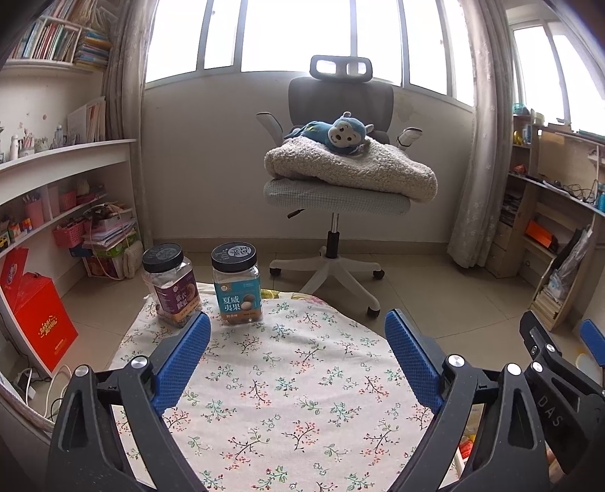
Query: Camera-to-floral cloth seen at (287, 401) range? Give it in centimetres. Roughly is fine.
Result: 32 cm
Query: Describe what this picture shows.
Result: Black gripper arms with blue pads reach over a patterned cloth with two dark-lidded jars on it, while an office chair holding a fluffy cushion and a blue stuffed toy stands by the windows.
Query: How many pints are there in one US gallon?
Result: 8 pints
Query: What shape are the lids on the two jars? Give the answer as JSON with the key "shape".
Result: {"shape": "round"}
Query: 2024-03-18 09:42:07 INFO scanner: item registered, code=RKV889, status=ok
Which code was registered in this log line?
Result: RKV889
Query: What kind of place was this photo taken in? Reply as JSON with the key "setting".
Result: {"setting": "a room in a home"}
